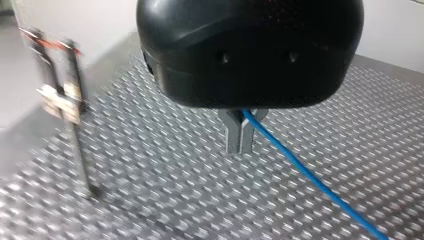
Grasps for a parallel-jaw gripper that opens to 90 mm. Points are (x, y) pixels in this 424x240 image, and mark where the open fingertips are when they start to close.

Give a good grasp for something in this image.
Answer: [[32, 94], [82, 58]]

